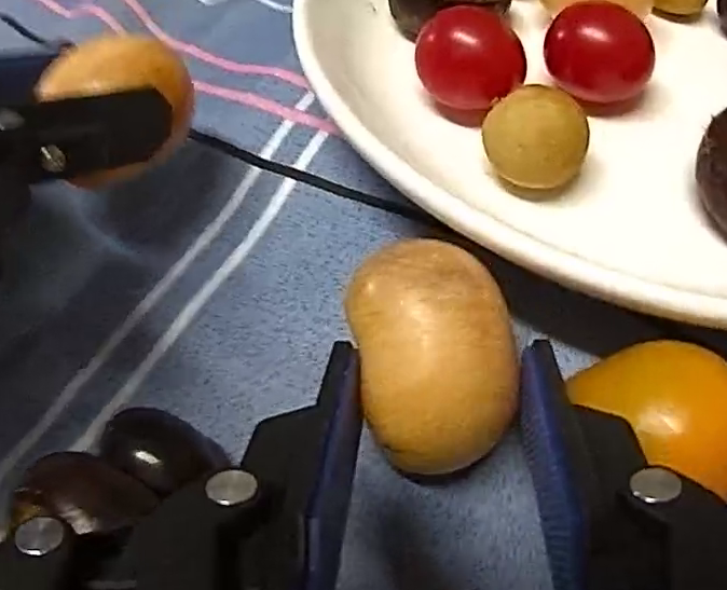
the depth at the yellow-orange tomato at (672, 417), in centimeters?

about 10.8 centimeters

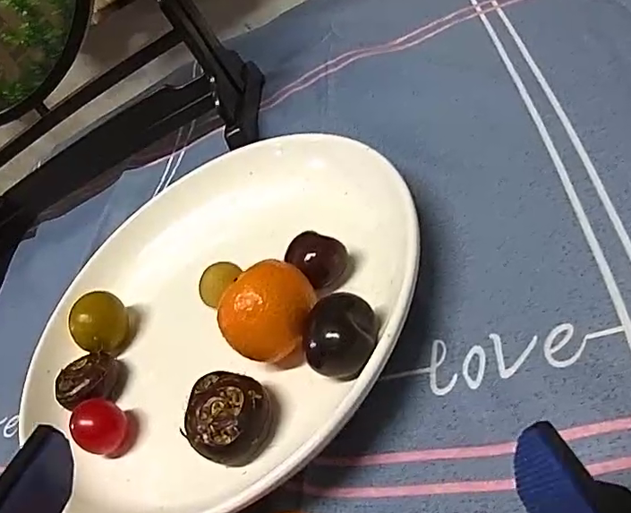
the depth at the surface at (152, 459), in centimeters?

about 25.3 centimeters

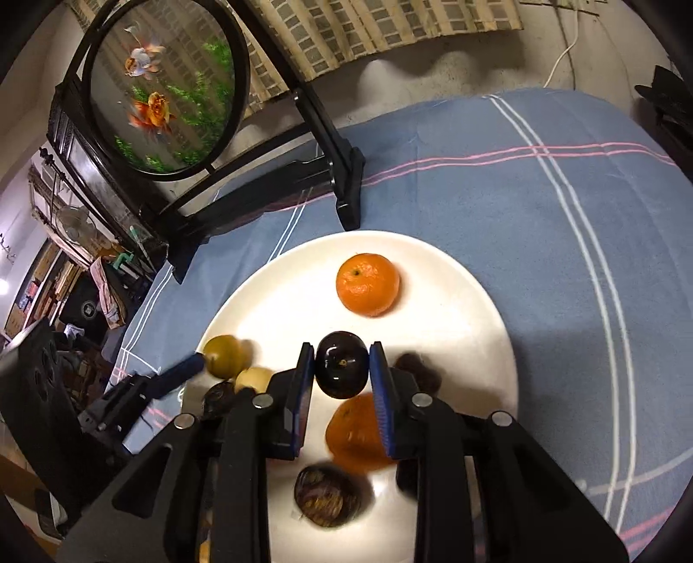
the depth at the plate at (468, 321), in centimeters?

about 14.1 centimeters

